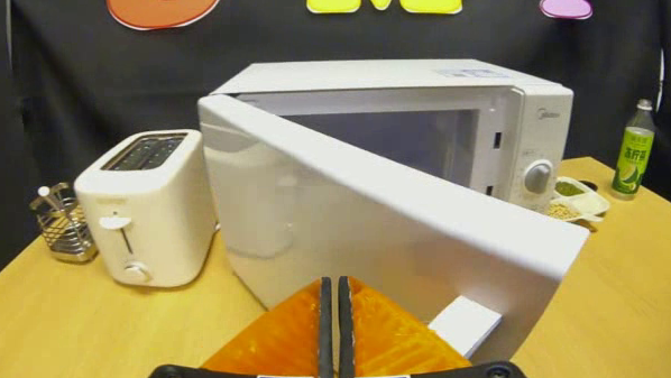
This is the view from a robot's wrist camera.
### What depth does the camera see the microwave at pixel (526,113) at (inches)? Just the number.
13

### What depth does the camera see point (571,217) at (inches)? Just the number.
18

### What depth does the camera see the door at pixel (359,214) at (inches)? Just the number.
6

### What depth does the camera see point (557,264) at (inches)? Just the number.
4

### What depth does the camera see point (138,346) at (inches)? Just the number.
11

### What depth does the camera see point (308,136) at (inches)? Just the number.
8

